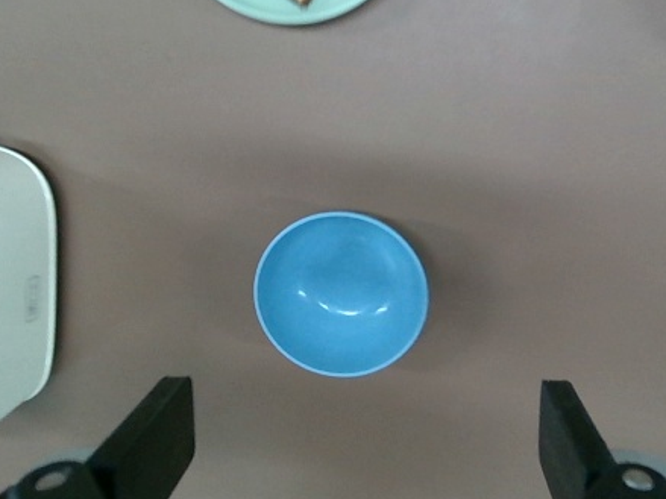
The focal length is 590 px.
Operator: Where along the depth axis is the bowl at pixel column 339, row 281, counting from the camera?
Robot: 49.8 centimetres
Operator: With respect to the gripper, is the bowl at pixel column 339, row 281 located on the left or on the right?
Robot: left
